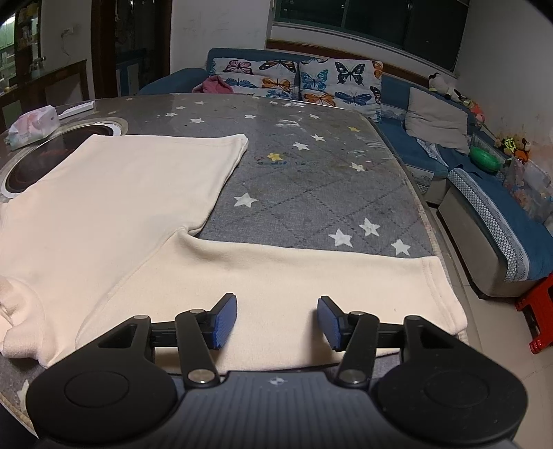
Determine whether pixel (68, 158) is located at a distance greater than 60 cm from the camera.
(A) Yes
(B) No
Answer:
B
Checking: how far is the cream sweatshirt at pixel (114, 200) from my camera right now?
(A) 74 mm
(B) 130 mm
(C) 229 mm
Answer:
C
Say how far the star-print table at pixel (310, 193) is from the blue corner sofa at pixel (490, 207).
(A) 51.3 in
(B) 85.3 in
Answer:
A
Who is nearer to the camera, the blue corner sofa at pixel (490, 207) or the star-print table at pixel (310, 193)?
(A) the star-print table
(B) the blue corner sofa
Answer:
A
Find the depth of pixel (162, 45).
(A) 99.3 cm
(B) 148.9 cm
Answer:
B
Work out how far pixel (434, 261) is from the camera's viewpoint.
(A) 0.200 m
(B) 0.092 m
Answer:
A
